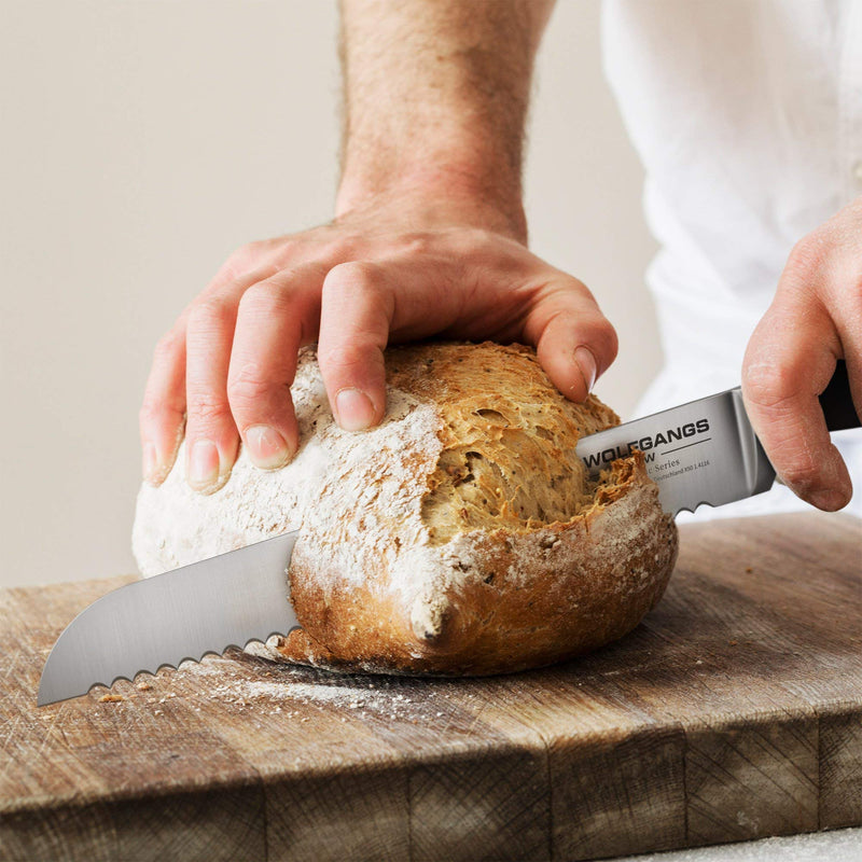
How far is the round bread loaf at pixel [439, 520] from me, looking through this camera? 54.4 cm
